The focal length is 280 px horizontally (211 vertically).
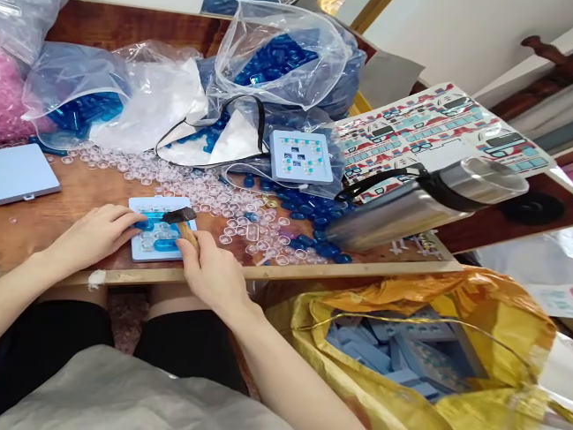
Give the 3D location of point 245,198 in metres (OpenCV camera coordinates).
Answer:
(-0.065, -0.036, 0.496)

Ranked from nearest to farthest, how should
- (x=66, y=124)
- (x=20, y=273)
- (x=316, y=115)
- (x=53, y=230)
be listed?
(x=20, y=273), (x=53, y=230), (x=66, y=124), (x=316, y=115)

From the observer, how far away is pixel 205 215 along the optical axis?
45.3 cm

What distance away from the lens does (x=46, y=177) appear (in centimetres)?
32.4

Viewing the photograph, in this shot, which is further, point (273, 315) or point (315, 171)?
point (273, 315)

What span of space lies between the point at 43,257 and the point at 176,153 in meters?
0.333

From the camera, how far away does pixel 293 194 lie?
0.549 metres

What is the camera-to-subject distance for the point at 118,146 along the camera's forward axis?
417mm

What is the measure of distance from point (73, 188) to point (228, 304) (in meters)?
0.323

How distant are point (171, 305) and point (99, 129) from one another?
17.04 inches

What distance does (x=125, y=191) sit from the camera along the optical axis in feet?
1.329

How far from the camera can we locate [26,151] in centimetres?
32.6

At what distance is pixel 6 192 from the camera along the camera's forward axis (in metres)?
0.281

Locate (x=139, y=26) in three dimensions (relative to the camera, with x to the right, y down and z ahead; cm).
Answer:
(-29.9, -56.6, 51.1)

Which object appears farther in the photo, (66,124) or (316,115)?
(316,115)

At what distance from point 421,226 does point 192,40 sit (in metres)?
0.679

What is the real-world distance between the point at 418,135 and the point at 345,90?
0.537ft

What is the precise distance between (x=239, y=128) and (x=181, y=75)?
208 mm

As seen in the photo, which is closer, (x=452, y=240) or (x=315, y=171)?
(x=315, y=171)

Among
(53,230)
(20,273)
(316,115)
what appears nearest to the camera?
(20,273)

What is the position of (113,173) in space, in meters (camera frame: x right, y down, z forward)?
(-0.282, -0.091, 0.412)

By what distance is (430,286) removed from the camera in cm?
65.5

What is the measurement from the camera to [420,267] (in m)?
0.600
